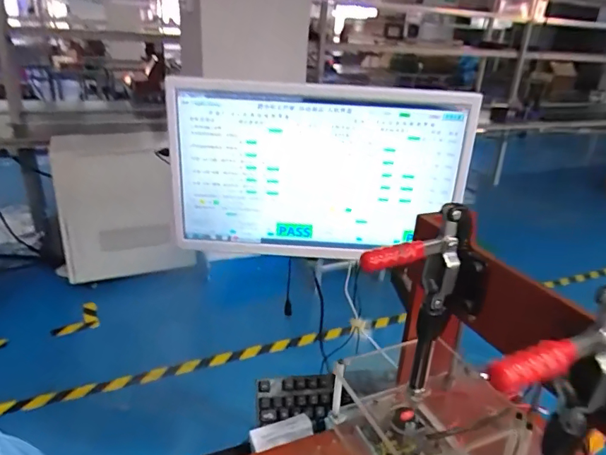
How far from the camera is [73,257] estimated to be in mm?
2374

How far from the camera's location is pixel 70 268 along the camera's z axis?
238.3cm

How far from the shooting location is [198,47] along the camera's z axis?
2156mm

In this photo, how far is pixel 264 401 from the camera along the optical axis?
0.732 metres

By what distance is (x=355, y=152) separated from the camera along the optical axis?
0.676m

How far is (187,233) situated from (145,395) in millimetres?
1334

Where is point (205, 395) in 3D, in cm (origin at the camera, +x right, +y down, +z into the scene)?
(-37.2, 63.9, 178.9)

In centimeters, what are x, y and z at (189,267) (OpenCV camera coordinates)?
(-63.2, 22.2, 261.9)

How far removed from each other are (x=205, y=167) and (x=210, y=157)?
1.8cm

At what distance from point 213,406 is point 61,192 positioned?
1348 mm

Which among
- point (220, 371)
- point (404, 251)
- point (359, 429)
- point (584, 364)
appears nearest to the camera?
point (584, 364)

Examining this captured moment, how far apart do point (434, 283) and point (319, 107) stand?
30.5cm

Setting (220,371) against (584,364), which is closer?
(584,364)

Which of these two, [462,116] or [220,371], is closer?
[462,116]

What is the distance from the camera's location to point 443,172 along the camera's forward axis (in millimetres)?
675

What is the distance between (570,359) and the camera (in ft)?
0.953

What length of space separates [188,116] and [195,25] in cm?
164.8

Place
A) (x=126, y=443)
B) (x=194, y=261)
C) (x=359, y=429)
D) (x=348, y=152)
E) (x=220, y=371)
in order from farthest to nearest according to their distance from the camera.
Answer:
(x=194, y=261) > (x=220, y=371) > (x=126, y=443) > (x=348, y=152) > (x=359, y=429)

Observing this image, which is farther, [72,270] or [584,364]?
[72,270]

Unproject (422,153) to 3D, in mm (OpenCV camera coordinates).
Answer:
(169, -104, 663)

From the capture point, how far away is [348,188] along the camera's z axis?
695mm

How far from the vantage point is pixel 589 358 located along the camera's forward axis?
0.303 meters

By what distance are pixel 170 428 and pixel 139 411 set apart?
5.97 inches
